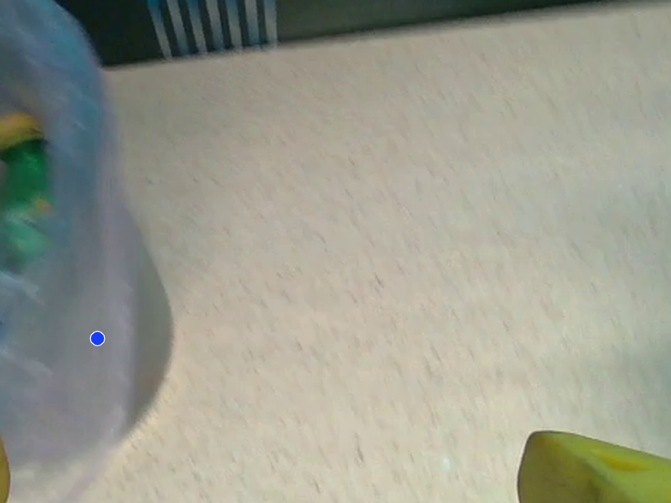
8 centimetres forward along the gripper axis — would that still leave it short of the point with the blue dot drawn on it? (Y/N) Y.
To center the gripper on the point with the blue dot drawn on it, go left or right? left
